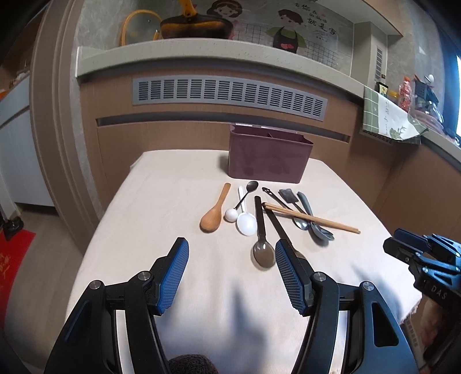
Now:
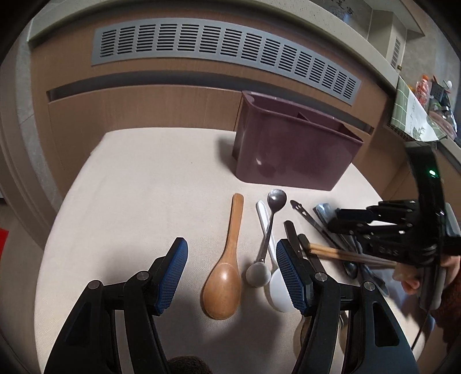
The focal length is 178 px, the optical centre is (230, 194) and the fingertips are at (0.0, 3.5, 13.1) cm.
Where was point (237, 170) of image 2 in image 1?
[229, 172]
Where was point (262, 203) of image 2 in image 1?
[241, 187]
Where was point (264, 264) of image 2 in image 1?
[236, 210]
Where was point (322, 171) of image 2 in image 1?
[288, 169]
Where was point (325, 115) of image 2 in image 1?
[289, 132]
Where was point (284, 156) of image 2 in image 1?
[258, 161]
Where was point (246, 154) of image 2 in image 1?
[232, 161]
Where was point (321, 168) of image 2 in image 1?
[287, 167]
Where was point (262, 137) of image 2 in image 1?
[241, 151]
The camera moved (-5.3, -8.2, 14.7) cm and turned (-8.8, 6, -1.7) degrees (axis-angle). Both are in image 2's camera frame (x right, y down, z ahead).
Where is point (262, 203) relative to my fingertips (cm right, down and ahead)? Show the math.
Same point in image 1: (241, 187)
Lens distortion: small
With the camera's turn undone = (241, 187) rotated by (8.8, -6, 1.7) degrees = (223, 159)
Parallax in y = 159 − 203 = -44 px
Pixels from centre = 159 − 194 = -35 px
Depth = (focal length × move down − pixels from centre × move ahead) ÷ parallax = (178 × (-8.2) − (-35) × 14.7) ÷ (-44) = (-1459.6 − (-514.5)) ÷ (-44) = -945.1 ÷ (-44) = 21.5 cm
Right of the camera = (x − centre x) × depth ÷ focal length = (262 − 230) × 21.5 ÷ 178 = 3.9 cm
Down from the camera = (y − centre y) × depth ÷ focal length = (203 − 194) × 21.5 ÷ 178 = 1.1 cm
Offset = (right, down, depth) − fingertips = (3.9, 1.1, 21.5) − (0.0, 3.5, 13.1) = (3.9, -2.4, 8.4) cm
Between the fingers? no
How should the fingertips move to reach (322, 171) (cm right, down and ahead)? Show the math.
Same point in image 1: (288, 169)
Lens distortion: too large to triangulate
Estimated depth ≈ 24.0 cm
Right of the camera ≈ 13.8 cm
Down from the camera ≈ -3.4 cm
Offset = (right, down, depth) − fingertips = (13.8, -3.4, 24.0) − (0.0, 3.5, 13.1) = (13.8, -6.9, 10.9) cm
Between the fingers? no
